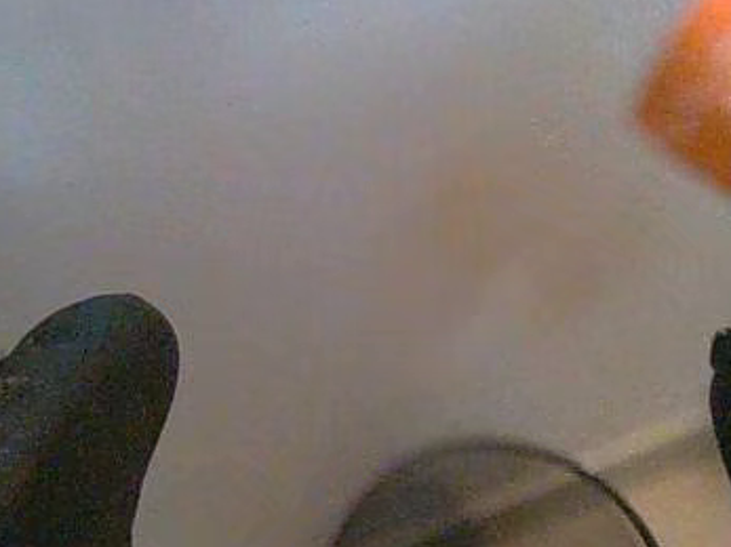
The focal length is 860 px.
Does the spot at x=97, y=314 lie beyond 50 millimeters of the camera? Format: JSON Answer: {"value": true}
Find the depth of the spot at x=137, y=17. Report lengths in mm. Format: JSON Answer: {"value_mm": 348}
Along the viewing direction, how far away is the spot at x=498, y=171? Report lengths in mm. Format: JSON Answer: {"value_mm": 498}
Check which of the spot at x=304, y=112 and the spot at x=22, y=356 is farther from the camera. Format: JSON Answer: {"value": "spot at x=304, y=112"}
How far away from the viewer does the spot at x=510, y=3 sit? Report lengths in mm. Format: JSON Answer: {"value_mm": 414}
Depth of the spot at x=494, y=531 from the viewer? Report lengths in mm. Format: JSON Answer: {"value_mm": 831}
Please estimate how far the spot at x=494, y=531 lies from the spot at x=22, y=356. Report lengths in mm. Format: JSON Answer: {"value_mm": 802}
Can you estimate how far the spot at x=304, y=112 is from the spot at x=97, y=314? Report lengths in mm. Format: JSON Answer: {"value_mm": 335}
